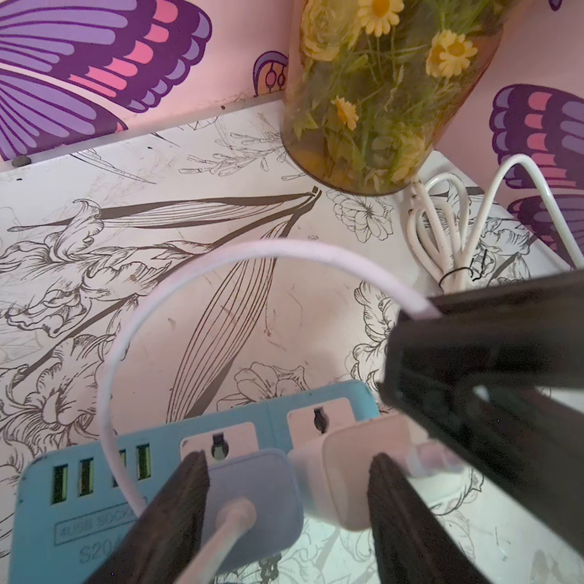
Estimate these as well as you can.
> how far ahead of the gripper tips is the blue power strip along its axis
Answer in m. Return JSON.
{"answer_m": 0.013}
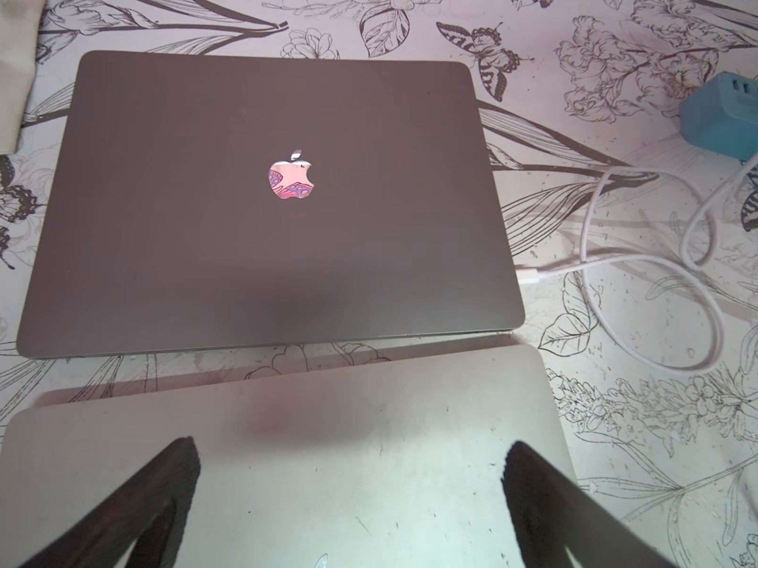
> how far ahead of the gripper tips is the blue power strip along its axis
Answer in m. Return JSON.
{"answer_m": 0.228}
